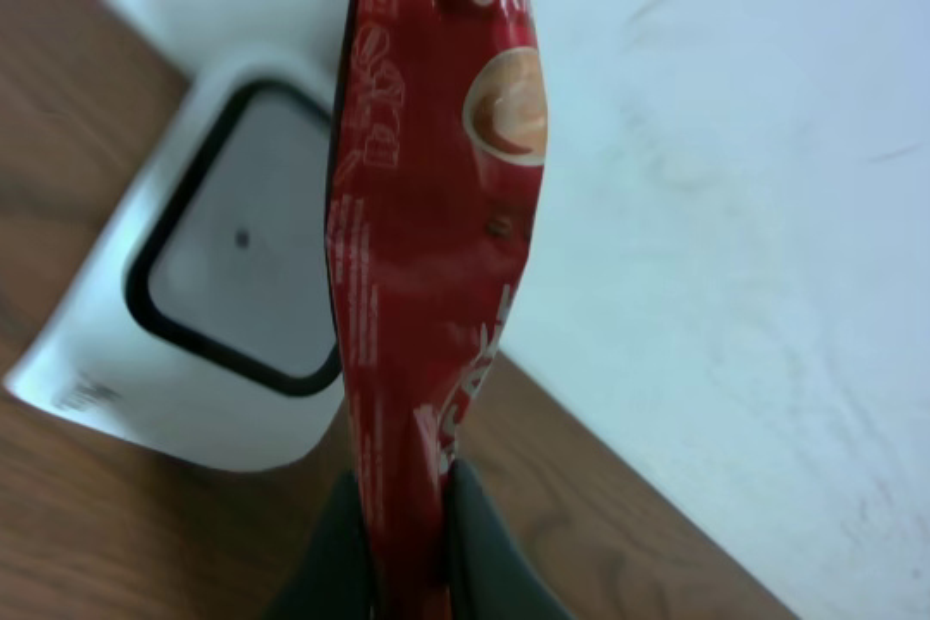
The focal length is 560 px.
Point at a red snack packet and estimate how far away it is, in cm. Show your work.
Location: (440, 102)
Edges: (333, 298), (506, 313)
Apparent size = √((506 - 333)² + (313 - 298)²) = 174 px
Real size ≈ 2.5 cm
Distance from the camera = focal length × real size / apparent size = 560 × 2.5 / 174 = 8.0 cm
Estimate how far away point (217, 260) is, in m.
0.158
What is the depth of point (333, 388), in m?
0.182
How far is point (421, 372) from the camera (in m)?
0.080
